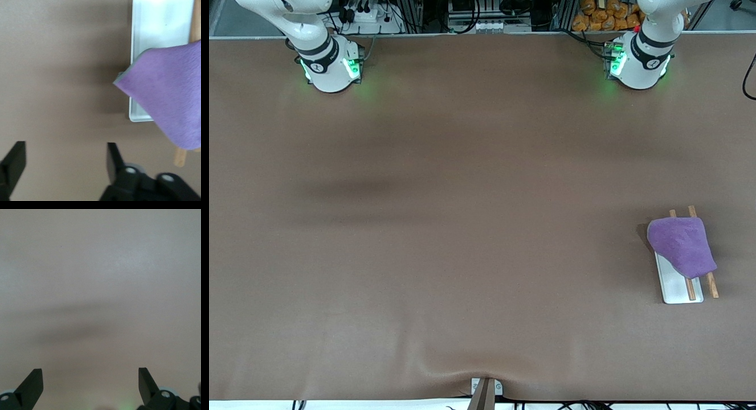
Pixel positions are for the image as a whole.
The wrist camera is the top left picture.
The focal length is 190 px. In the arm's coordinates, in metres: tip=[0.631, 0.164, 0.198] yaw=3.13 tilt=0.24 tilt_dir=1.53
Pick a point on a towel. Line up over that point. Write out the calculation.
Towel: pixel (179, 98)
Spot straight below the gripper: (73, 83)
Gap right in the picture ≈ 0.128 m
Gap up in the picture ≈ 0.023 m (as if seen from straight overhead; perspective puts the point's pixel below the landing spot)
Picture right, in the arm's axes = (cos(yaw), sin(yaw)) = (cos(3.13), sin(3.13)) = (-1.000, 0.012)
Picture up, in the arm's axes = (-sin(yaw), cos(yaw)) = (-0.012, -1.000)
Move = gap right × picture right + gap up × picture up = 0.128 × (-1.000, 0.012) + 0.023 × (-0.012, -1.000) = (-0.128, -0.021) m
Goal = tip + move = (0.631, 0.164) + (-0.128, -0.021) = (0.503, 0.143) m
Length of the move = √((-0.128)² + (-0.021)²) = 0.130 m
Lined up to begin with (within 0.02 m)? 0.130 ≥ 0.02, so no
